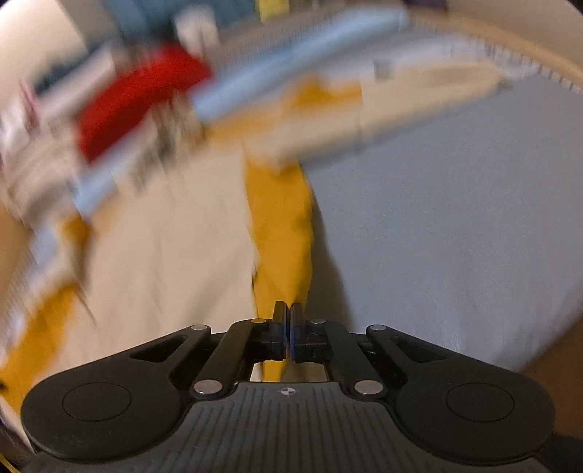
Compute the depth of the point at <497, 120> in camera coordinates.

308 millimeters

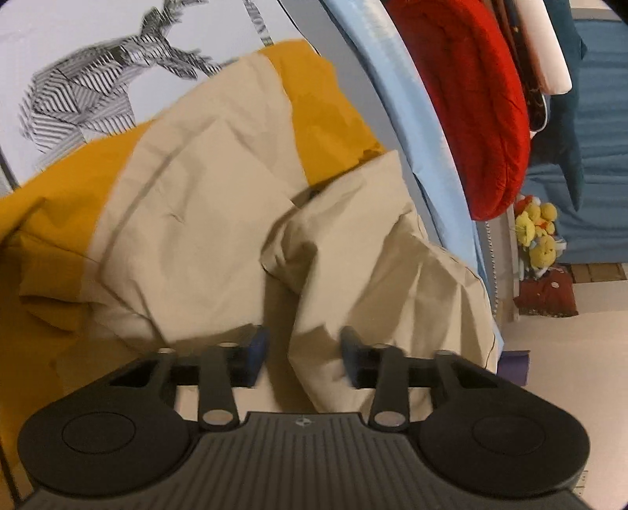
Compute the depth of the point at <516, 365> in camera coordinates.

1179 millimeters

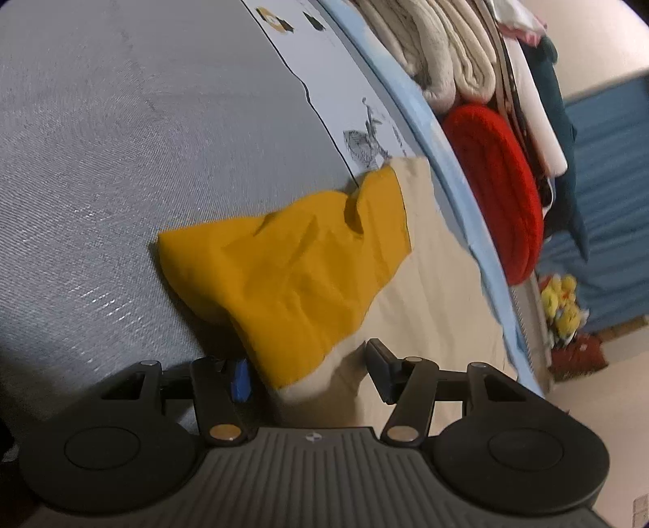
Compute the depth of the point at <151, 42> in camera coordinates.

151 millimeters

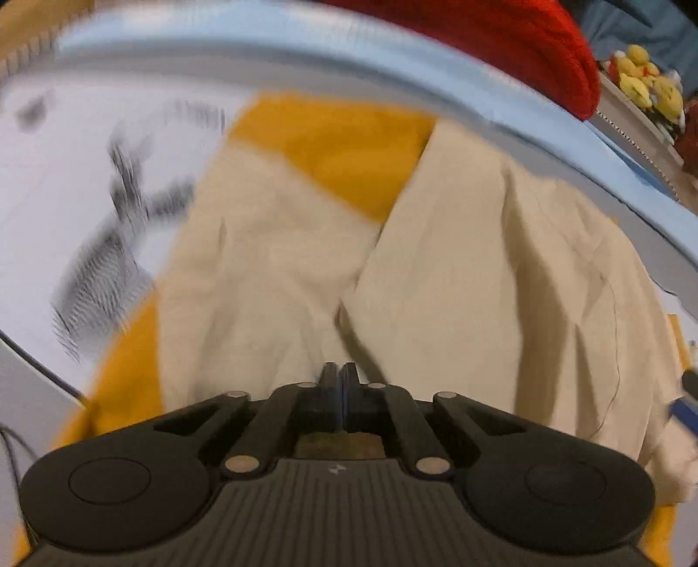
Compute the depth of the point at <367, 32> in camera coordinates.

357 millimeters

